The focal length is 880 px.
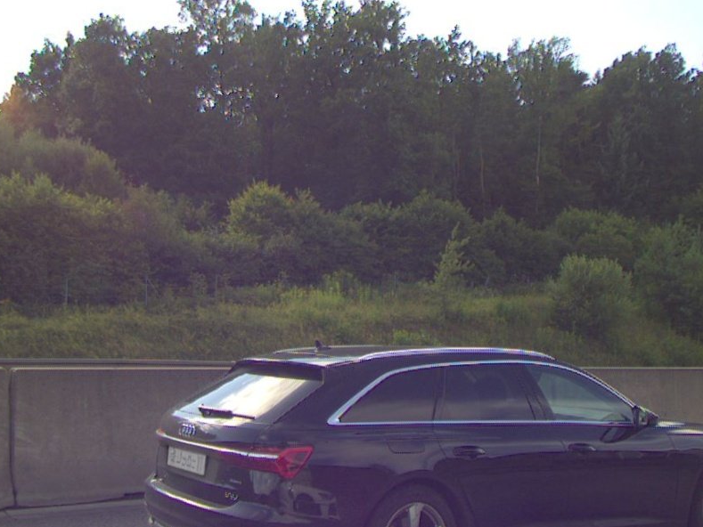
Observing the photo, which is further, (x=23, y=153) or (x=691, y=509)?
(x=23, y=153)

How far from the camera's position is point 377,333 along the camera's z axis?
123ft

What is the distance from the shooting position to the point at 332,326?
36267 mm

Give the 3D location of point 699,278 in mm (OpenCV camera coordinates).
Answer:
(19699, 913, 52910)

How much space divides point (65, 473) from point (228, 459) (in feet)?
12.2

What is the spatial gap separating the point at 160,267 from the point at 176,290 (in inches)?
202

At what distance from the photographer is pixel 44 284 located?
122 ft

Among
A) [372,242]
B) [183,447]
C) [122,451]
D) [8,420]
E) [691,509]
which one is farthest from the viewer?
[372,242]

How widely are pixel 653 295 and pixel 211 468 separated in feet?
172

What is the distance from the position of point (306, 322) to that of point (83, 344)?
1047 centimetres

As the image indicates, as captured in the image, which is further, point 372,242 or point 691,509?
point 372,242

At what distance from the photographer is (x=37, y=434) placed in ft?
24.6

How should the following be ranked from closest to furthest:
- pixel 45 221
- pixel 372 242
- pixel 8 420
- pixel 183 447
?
pixel 183 447 → pixel 8 420 → pixel 45 221 → pixel 372 242

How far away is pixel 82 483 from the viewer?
754cm

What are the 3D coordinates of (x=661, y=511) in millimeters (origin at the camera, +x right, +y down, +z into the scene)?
(2153, 1680, 6322)

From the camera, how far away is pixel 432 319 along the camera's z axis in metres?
41.4

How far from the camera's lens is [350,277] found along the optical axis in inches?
1816

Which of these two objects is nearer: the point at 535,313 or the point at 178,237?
the point at 178,237

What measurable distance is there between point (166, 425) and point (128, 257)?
3690 cm

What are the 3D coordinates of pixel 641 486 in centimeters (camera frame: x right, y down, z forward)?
(197, 148, 617)

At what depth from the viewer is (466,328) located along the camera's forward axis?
41672 mm

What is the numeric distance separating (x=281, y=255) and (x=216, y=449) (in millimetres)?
41369

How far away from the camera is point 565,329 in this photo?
45.0 metres
